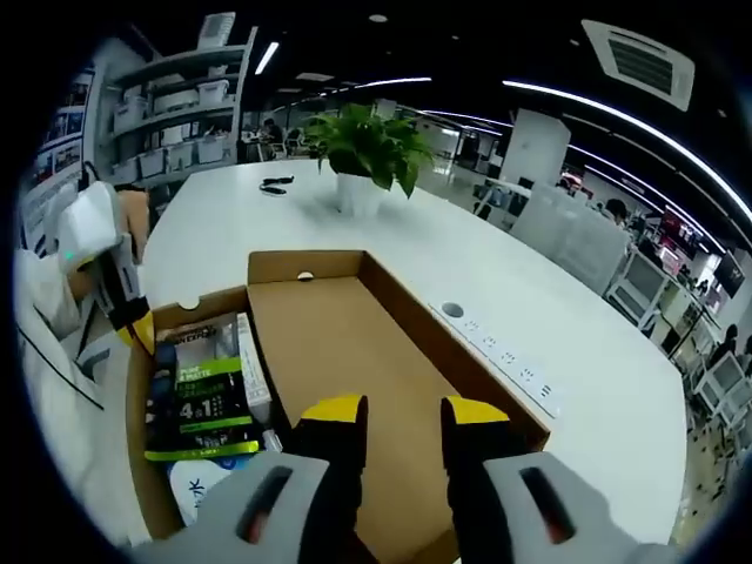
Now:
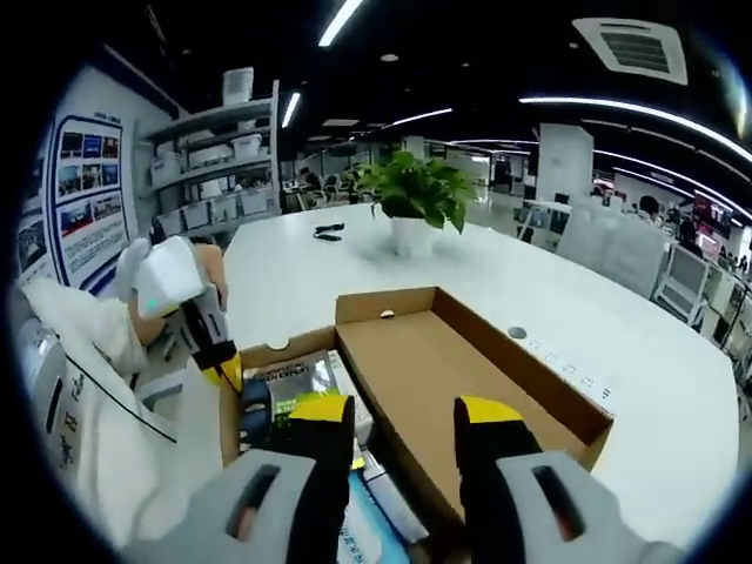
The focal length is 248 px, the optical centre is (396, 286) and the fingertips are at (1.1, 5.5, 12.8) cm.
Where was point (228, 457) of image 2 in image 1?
[134, 427]
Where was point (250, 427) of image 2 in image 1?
[156, 395]
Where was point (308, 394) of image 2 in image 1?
[211, 361]
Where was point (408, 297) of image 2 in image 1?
[331, 260]
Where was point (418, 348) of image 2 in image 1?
[331, 318]
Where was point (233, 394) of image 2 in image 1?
[145, 358]
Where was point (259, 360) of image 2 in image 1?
[170, 320]
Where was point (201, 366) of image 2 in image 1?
[116, 325]
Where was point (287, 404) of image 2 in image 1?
[190, 372]
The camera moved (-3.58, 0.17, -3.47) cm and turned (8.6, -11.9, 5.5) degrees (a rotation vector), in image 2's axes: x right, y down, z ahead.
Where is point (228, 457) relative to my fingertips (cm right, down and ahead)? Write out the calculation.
In image 1: (134, 427)
Lens distortion: too large to triangulate
Estimated depth ≈ 13.5 cm
Right of the camera ≈ -14.3 cm
Down from the camera ≈ 14.5 cm
Offset = (right, down, depth) - fingertips = (-14.3, 14.5, 13.5) - (1.1, 5.5, 12.8) = (-15.4, 9.0, 0.7) cm
Between the fingers? no
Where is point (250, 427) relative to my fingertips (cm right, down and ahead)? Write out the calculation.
In image 1: (156, 395)
Lens distortion: too large to triangulate
Estimated depth ≈ 18.6 cm
Right of the camera ≈ -14.5 cm
Down from the camera ≈ 14.0 cm
Offset = (right, down, depth) - fingertips = (-14.5, 14.0, 18.6) - (1.1, 5.5, 12.8) = (-15.6, 8.5, 5.8) cm
Between the fingers? no
